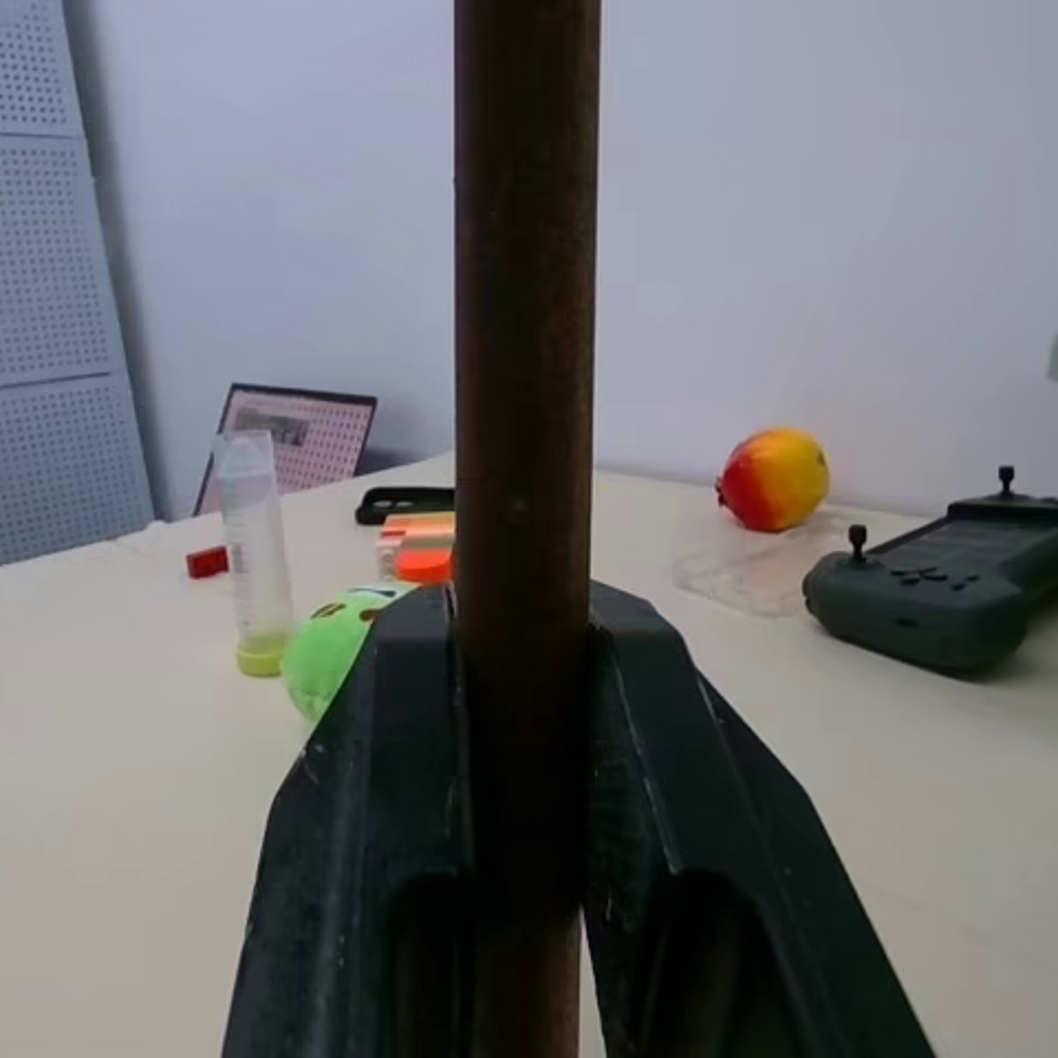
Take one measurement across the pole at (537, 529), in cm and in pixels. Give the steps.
True span: about 1.1 cm
Edge pixels: (459, 529), (587, 529)
Span in the image = 587 - 459 = 128 px
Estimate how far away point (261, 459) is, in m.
0.46
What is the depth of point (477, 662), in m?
0.08
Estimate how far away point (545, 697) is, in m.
0.08
